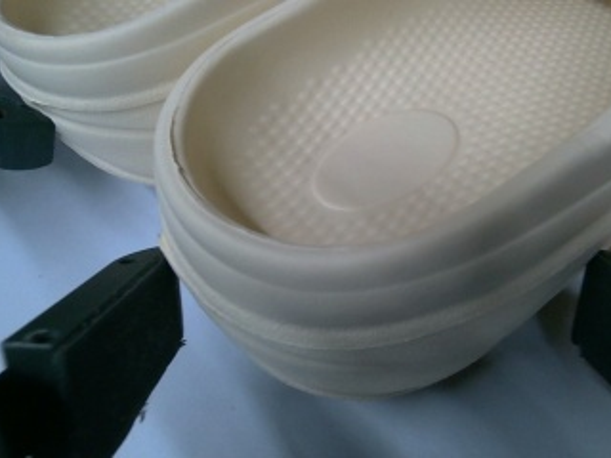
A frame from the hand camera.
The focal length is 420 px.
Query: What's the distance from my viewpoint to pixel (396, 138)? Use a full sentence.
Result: The z-distance from the camera to pixel (396, 138) is 4.6 in.
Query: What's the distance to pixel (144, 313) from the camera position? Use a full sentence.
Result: From where the picture was taken, pixel (144, 313) is about 2.9 in away.
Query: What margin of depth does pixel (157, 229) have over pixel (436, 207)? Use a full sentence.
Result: How much farther pixel (157, 229) is than pixel (436, 207) from the camera: 1.9 in.
